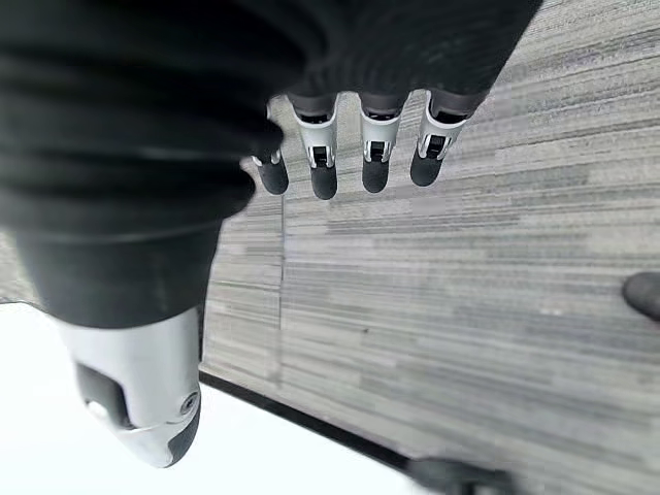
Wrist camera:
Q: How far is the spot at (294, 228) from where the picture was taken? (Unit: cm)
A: Depth: 87.3 centimeters.
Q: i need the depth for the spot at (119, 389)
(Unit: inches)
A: I'd say 2.3 inches.
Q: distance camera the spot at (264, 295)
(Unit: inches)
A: Roughly 37.7 inches.
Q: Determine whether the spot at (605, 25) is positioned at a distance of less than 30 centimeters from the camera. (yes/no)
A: no
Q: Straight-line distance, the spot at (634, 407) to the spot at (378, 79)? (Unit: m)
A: My estimate is 0.652 meters.
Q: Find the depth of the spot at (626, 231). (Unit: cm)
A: Maybe 46.4 centimeters.
